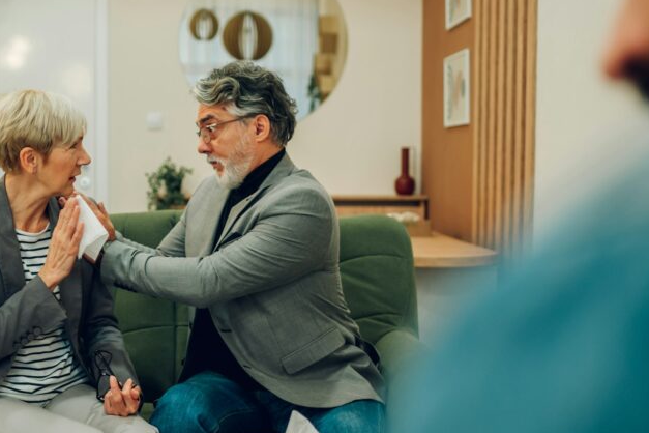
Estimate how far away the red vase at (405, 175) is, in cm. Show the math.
Edges: (405, 146), (405, 196)
Physical size ≈ 30.6 cm
Size in pixels = 196 − 146 = 50 px
Focal length ≈ 830 px
Distance = focal length × physical size / size in pixels = 830 × 30.6 / 50 = 508.0 cm
